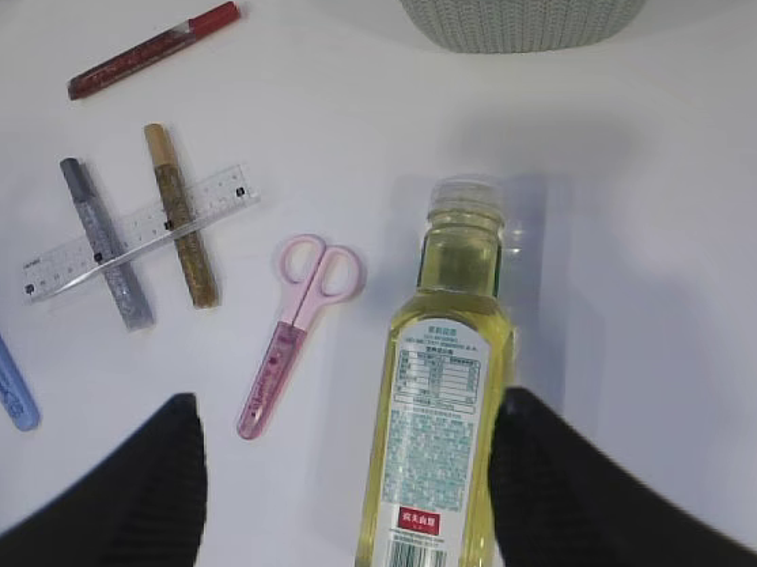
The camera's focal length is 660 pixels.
Prompt: Tell me the along-axis distance from the gripper's tips to the bottle at 424,550. Reply in plain English.
Response: 11.2 cm or so.

Prompt: Across and up/down, how far is the bottle at 424,550 from where the TCP is pointing? Reply in plain English.
Response: 3.6 cm to the right and 15.5 cm down, roughly.

